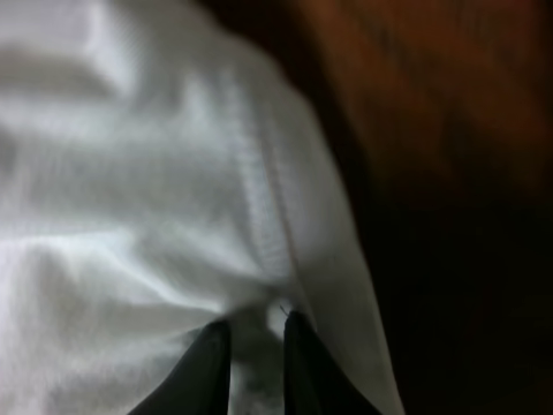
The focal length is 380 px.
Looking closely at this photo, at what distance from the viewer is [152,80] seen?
9.3 cm

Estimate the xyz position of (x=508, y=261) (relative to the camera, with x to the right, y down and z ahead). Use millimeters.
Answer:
(53, 12, 88)

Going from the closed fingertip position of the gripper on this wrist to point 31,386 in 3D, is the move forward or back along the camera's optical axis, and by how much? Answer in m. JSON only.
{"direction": "forward", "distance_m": 0.019}

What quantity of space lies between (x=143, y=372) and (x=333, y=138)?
8.4cm

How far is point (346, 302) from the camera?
96 mm

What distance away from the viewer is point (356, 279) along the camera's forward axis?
0.095 metres

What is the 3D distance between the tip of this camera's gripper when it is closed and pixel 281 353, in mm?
8

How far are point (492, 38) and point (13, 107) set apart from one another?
12.4 centimetres

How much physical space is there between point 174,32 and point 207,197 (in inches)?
1.68

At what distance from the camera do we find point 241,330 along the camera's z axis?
9.9 centimetres

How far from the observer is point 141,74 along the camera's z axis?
0.308 feet

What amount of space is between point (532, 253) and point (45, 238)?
0.415 feet

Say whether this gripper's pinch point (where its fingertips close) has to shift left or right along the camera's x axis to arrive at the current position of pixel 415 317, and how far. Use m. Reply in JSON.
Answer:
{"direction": "right", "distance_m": 0.039}

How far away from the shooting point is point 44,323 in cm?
10.9

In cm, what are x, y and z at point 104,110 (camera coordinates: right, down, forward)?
(-4.6, -2.6, 9.7)

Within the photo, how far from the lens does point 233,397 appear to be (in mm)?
101

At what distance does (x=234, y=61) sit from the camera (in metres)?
0.092

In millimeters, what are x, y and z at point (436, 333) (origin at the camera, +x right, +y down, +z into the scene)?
(39, 31, 94)

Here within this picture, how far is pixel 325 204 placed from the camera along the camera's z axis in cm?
9.3

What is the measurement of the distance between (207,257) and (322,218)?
0.102 feet

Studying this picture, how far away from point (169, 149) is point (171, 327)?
0.160 feet

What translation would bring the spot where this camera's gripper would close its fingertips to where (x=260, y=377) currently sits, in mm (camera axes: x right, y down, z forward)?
(1, 11, 5)
